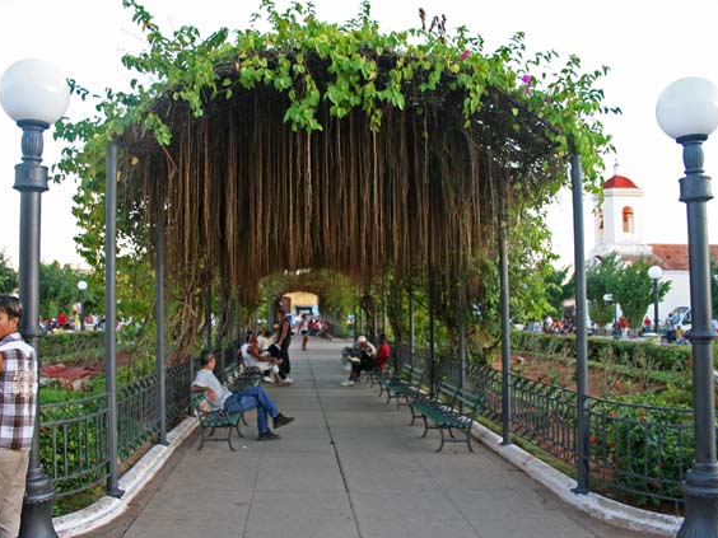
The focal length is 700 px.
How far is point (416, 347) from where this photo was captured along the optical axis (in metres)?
16.7

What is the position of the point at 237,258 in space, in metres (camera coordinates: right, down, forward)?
(-1.83, -0.15, 10.52)

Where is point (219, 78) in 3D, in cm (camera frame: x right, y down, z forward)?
(-120, -164, 600)

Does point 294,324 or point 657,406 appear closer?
point 657,406

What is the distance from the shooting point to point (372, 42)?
19.8 ft

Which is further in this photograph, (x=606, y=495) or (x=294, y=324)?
(x=294, y=324)

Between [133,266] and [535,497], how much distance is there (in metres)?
5.52

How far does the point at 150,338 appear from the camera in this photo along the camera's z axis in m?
9.32

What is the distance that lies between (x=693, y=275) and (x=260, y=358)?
11025 mm

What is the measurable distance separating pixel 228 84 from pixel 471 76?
2105 mm

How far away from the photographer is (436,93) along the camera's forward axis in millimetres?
6745

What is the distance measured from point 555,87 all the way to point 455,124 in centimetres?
135

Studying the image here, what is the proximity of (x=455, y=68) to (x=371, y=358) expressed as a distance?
10063 mm

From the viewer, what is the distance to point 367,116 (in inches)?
278

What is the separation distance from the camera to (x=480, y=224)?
839 centimetres

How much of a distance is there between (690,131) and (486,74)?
1.98 meters

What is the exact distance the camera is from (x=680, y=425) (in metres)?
5.21

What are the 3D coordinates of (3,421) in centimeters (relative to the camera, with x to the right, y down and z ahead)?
(-193, 83, 377)

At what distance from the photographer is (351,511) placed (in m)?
5.54

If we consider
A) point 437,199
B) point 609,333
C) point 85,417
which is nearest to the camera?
point 85,417

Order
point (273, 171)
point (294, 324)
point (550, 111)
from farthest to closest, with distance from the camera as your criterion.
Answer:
1. point (294, 324)
2. point (273, 171)
3. point (550, 111)

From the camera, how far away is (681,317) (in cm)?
4881

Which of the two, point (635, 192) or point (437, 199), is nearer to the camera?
point (437, 199)
